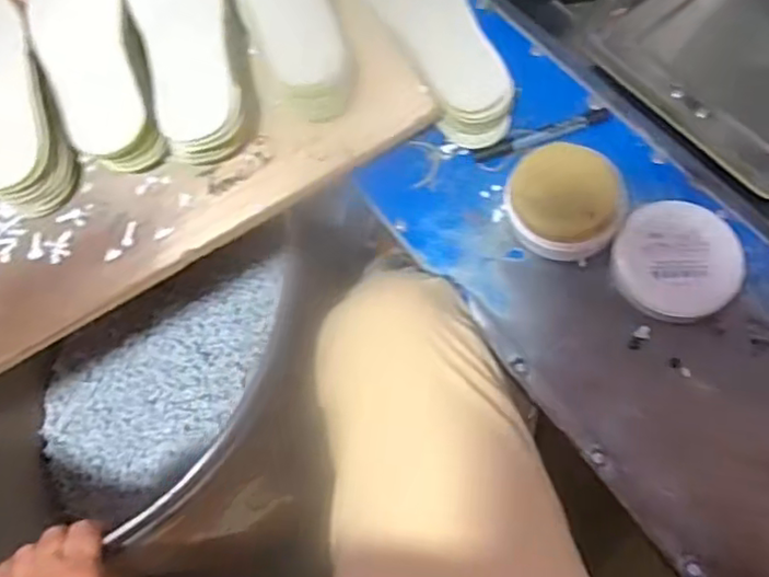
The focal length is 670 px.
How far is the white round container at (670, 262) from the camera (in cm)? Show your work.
Edges: (610, 262), (746, 263)
Physical span ≈ 11.8 cm
Span in the image = √((746 − 610)² + (263 − 262)²) = 136 px
Depth = focal length × physical span / span in the image = 670 × 11.8 / 136 = 58.1 cm
